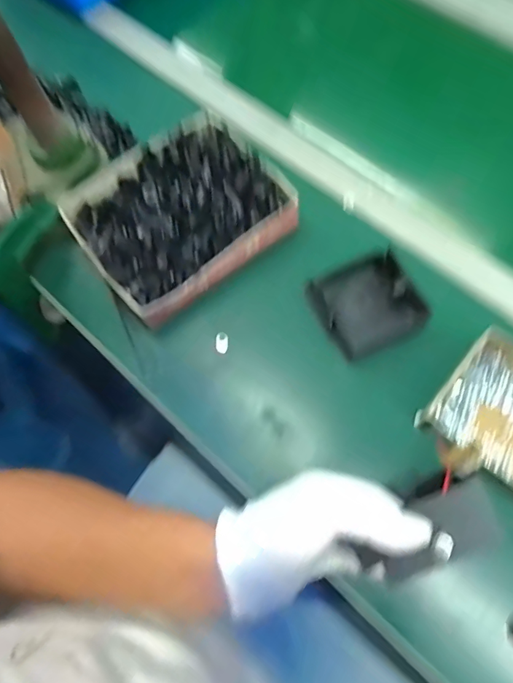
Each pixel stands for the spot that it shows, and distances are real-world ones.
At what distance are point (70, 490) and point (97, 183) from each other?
312 mm

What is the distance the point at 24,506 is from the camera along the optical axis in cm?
32.9

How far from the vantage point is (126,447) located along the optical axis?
3.671 ft

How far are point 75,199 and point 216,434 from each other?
0.930 ft

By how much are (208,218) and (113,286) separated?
0.117 meters

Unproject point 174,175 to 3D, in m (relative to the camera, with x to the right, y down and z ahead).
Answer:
(-0.088, -0.179, 0.480)

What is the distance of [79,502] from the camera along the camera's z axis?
33.0cm

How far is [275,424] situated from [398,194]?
0.429 m

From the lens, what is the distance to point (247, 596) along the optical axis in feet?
0.940

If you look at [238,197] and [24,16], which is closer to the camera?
[238,197]

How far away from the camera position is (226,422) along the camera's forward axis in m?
0.422

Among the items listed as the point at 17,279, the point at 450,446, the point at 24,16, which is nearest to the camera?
the point at 450,446

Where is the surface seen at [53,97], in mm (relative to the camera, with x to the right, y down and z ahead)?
(-249, -299, 546)

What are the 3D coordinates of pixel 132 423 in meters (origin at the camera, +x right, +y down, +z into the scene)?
(-0.313, 0.206, 1.130)

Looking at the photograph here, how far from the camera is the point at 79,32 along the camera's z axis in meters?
0.650

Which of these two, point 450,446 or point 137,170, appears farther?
point 137,170

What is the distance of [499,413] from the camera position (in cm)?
41.0

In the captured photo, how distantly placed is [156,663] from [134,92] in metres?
0.665

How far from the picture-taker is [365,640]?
50.7 centimetres

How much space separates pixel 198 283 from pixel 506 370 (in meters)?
0.300

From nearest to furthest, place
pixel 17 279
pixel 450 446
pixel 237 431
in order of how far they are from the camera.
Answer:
pixel 450 446 < pixel 237 431 < pixel 17 279

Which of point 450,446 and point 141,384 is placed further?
point 141,384

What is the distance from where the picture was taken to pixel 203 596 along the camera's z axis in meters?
0.325
